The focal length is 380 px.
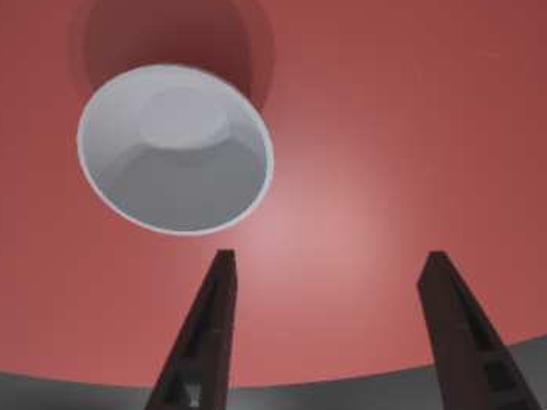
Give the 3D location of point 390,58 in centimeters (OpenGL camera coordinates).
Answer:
(5.8, 7.2, -17.4)

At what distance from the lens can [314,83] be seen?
183mm

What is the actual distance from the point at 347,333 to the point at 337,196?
16.8cm

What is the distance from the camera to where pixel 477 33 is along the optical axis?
162 millimetres

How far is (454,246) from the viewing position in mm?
264

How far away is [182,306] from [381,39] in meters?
0.252

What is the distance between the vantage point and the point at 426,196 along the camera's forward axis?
0.232 metres

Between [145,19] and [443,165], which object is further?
[443,165]

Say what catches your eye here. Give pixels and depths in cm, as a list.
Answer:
- bowl (176, 149): 20.4 cm

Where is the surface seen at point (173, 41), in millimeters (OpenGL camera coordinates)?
(-48, 78, -168)

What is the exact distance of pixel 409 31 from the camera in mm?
164

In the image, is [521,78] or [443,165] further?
[443,165]

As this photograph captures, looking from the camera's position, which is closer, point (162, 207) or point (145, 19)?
point (145, 19)

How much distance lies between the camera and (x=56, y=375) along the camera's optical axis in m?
0.439

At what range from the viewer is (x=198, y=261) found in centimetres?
27.0

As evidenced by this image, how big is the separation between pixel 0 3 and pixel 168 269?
0.211 meters

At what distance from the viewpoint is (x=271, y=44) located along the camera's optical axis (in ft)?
0.558

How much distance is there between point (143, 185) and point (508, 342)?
438 millimetres
